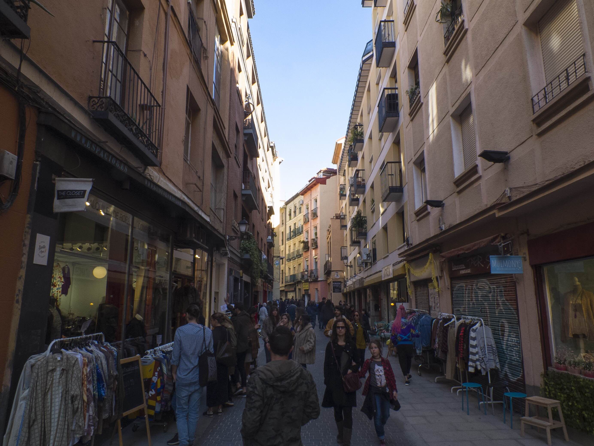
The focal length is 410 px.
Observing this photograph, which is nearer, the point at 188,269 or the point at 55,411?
the point at 55,411

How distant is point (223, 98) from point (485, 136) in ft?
33.9

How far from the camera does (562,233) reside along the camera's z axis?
6.20 meters

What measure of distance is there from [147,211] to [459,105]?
7.69 meters

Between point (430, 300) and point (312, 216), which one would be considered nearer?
point (430, 300)

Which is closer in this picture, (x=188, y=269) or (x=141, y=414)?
(x=141, y=414)

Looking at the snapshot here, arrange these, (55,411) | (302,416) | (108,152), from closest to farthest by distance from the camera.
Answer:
(302,416)
(55,411)
(108,152)

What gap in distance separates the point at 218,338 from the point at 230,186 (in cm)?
1064

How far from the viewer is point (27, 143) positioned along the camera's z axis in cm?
423

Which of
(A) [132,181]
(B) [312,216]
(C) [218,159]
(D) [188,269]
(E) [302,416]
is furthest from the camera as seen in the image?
(B) [312,216]

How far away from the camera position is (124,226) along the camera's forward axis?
6.99 metres

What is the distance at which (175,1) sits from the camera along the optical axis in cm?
955

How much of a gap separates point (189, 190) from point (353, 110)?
21.4 metres

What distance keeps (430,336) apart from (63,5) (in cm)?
1043

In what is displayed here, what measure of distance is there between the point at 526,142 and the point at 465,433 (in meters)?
4.87

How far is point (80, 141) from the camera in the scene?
4.59 metres

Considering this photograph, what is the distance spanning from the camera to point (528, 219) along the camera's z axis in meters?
7.18

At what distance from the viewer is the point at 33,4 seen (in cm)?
445

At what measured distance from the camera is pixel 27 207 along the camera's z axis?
427cm

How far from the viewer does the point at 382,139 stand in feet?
66.7

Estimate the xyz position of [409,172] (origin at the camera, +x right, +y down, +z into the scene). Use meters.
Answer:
(4.09, -1.84, 14.94)

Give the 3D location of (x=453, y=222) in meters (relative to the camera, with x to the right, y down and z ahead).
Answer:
(4.01, -0.02, 10.49)

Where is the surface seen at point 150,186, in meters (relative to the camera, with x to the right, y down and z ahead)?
(-2.33, -0.58, 6.51)
